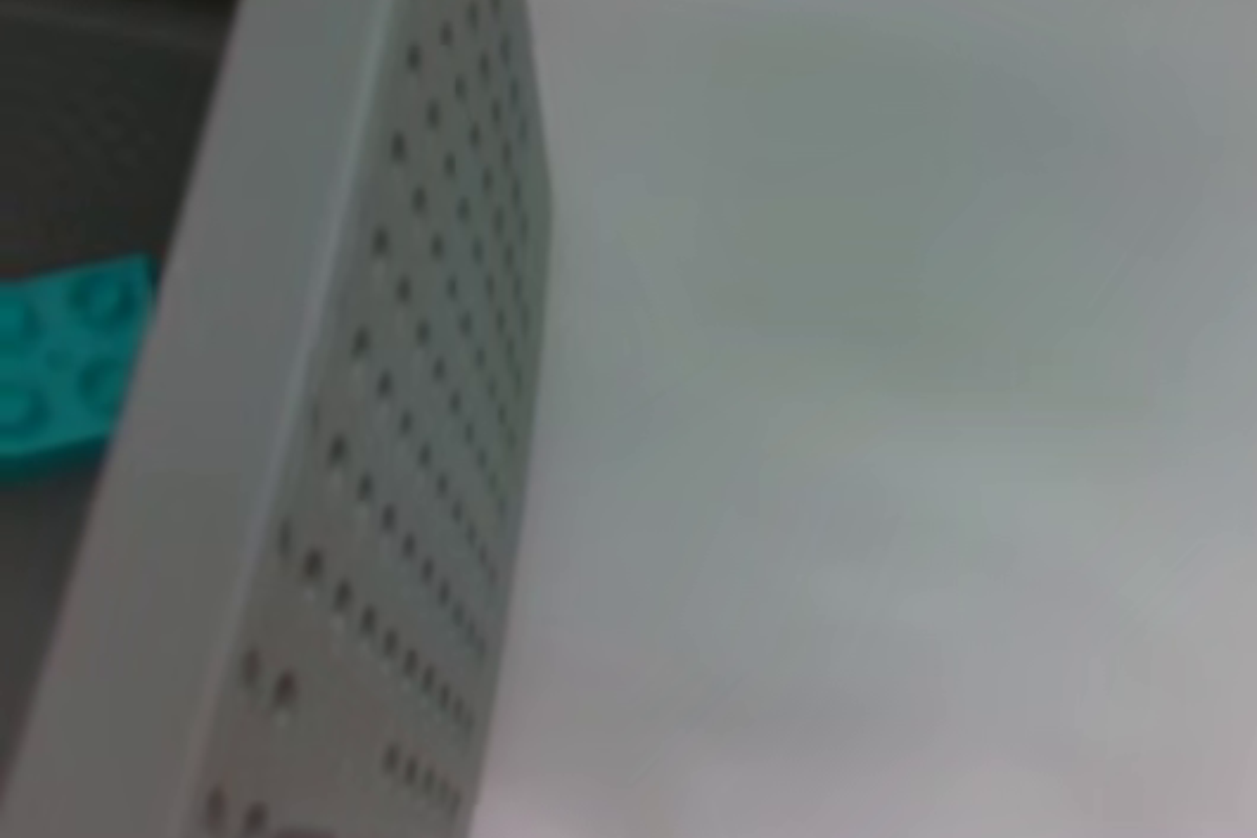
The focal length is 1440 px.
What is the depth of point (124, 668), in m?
0.080
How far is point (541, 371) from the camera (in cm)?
25.2
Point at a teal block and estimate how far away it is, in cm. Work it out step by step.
Position in the image: (60, 385)
Endpoints: (78, 267), (78, 461)
Apparent size = 461 - 267 = 194 px
Real size ≈ 3.2 cm
Depth = focal length · real size / apparent size = 1440 · 3.2 / 194 = 23.8 cm
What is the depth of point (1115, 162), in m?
0.273
